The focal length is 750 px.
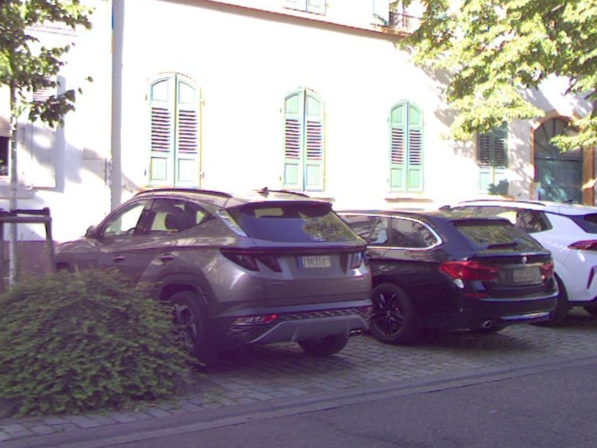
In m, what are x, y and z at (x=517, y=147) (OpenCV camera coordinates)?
(5.53, -1.94, 21.15)

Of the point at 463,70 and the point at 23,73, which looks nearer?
the point at 23,73

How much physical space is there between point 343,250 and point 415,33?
33.7 feet

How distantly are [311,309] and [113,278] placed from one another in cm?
175

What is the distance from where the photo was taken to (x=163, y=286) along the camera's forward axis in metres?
7.05

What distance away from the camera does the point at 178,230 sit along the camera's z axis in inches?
281

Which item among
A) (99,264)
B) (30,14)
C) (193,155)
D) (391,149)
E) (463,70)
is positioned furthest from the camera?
(391,149)

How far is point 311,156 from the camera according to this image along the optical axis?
16.2 metres

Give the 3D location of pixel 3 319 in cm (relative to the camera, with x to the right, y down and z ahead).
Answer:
(-245, 78, 600)

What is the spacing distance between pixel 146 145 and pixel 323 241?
24.2ft

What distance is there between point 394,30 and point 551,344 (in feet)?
34.3

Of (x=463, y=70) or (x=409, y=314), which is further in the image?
(x=463, y=70)

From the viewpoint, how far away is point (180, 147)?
47.9 feet

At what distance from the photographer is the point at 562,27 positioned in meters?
17.3

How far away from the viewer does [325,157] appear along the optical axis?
16.5 metres

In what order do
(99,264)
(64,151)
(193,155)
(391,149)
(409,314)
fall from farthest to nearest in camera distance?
(391,149) → (193,155) → (64,151) → (409,314) → (99,264)

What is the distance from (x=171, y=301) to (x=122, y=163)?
21.6ft

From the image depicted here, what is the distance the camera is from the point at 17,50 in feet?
20.3

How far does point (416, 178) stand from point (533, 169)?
5.19m

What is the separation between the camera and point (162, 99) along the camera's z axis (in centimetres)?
1363

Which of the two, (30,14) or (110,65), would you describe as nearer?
(30,14)

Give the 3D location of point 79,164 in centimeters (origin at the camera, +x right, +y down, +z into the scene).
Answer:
(-376, -98, 1252)

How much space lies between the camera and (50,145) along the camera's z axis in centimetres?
1212
